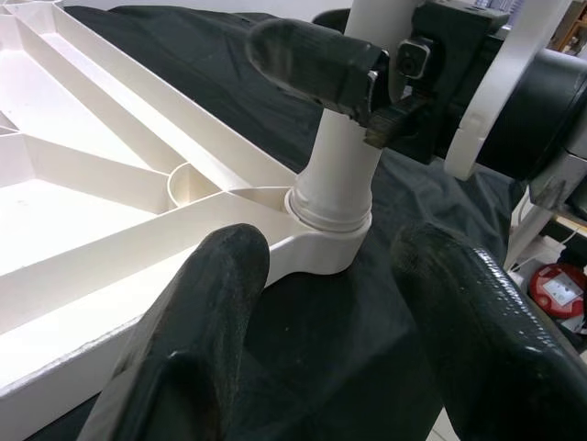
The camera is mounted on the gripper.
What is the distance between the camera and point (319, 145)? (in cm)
20.1 cm
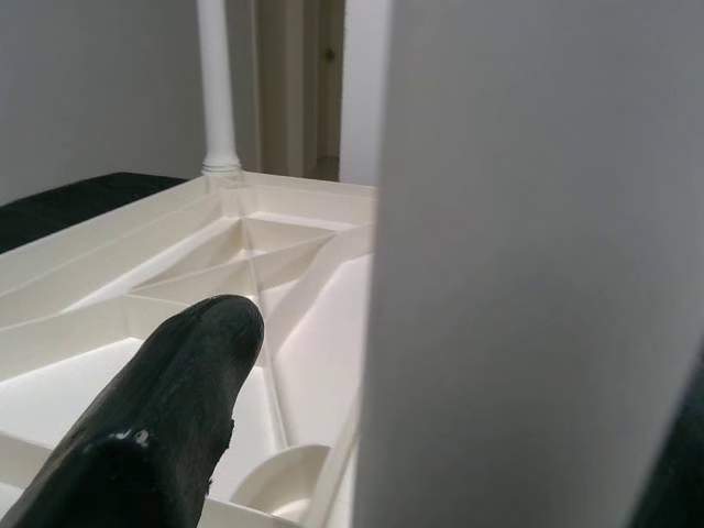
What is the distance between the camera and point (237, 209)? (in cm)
51.8 cm
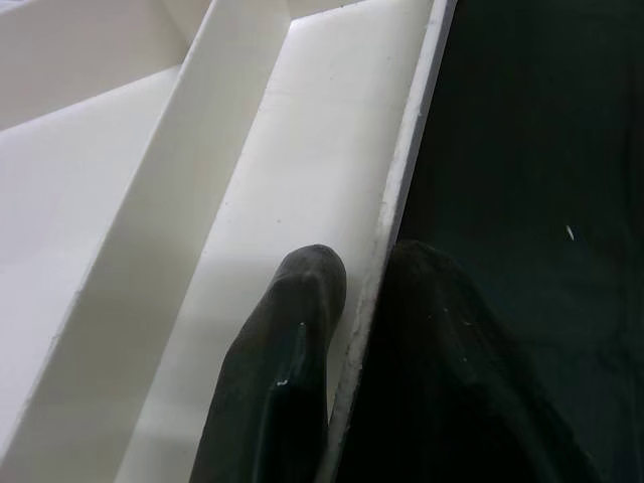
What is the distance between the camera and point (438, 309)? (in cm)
6.6 cm
